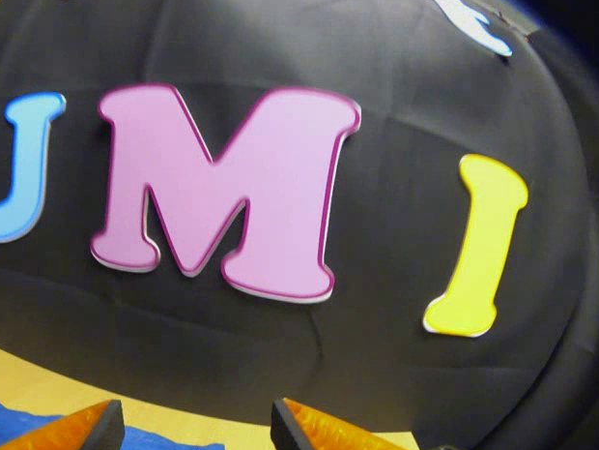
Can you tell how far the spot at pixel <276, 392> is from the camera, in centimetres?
It's about 44 centimetres away.
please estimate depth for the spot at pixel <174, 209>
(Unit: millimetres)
Close to 374 millimetres.
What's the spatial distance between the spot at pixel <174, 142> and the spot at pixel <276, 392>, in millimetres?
Roughly 459 millimetres.
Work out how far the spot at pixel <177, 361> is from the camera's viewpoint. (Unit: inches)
Its depth is about 17 inches.
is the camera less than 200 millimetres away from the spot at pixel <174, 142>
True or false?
false
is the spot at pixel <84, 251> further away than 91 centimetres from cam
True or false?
false
